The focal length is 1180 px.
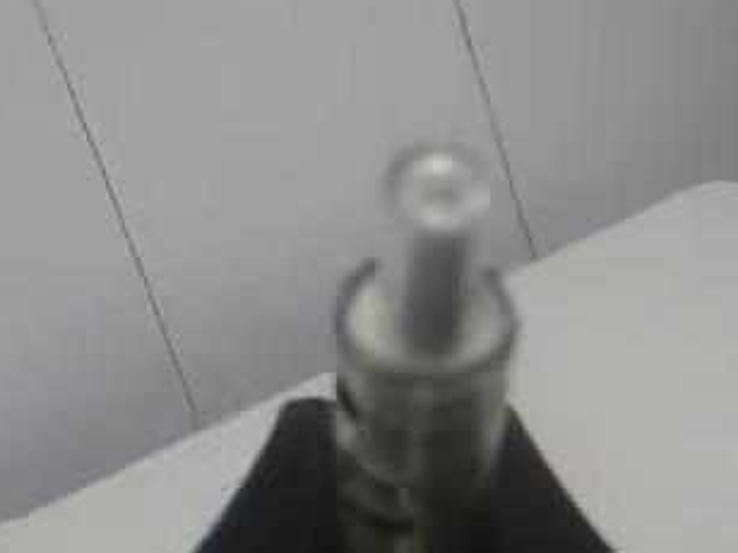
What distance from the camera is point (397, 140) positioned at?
1.178 meters

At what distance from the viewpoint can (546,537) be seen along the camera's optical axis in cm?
9.2

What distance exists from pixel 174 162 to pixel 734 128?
2.088ft

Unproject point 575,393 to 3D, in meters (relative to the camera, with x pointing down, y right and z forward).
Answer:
(0.089, 0.158, 0.915)

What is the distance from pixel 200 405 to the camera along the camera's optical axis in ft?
3.833

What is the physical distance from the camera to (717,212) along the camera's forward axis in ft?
3.827

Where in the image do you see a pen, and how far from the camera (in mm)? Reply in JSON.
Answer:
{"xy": [424, 361], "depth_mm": 78}

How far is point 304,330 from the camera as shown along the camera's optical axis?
3.943 ft

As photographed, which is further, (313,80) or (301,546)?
(313,80)

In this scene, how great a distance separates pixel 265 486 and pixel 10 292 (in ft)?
3.356

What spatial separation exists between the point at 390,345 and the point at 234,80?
1048 mm

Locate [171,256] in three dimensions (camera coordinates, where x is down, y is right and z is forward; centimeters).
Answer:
(-2.0, -18.8, 112.8)

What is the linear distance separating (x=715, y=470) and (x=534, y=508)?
708 mm

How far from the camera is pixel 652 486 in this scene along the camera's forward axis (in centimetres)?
77.1

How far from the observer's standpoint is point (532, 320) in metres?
1.065

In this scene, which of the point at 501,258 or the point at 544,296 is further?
the point at 501,258

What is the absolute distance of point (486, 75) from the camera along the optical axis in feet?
3.906

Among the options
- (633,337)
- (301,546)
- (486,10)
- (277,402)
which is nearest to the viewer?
(301,546)
